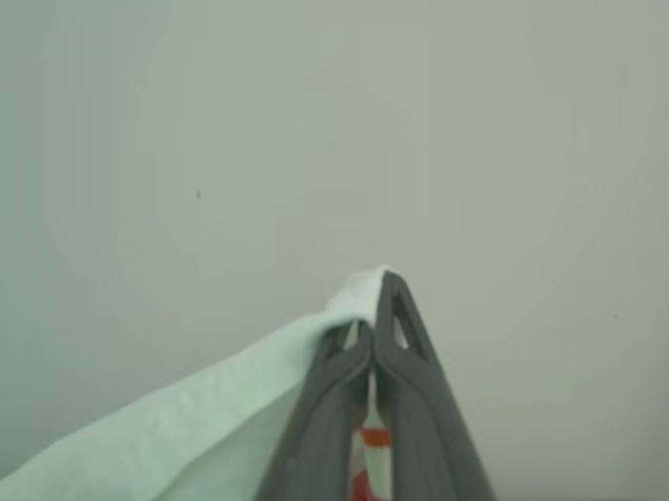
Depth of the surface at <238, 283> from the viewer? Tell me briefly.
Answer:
Close to 515 millimetres.
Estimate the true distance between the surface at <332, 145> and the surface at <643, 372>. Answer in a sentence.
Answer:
I'd say 575 millimetres.
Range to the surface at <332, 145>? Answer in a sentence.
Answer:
I'd say 504 millimetres.
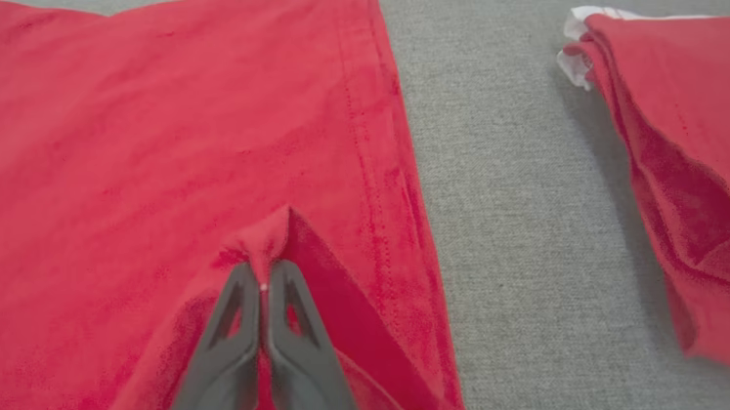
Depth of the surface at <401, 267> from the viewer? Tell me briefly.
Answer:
Close to 169 millimetres.
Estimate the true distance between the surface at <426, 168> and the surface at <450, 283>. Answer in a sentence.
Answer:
I'd say 52 millimetres.
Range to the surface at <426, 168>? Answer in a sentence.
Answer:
I'd say 202 millimetres.
